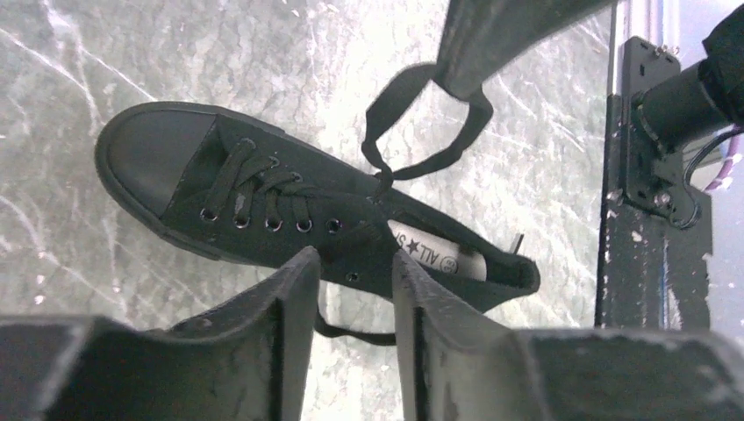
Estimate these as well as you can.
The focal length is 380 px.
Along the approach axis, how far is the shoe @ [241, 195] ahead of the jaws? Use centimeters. Approx. 5.0 centimeters.
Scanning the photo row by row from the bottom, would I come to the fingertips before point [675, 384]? No.
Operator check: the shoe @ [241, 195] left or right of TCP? For the shoe @ [241, 195], it's left.
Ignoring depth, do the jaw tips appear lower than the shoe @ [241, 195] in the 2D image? Yes.
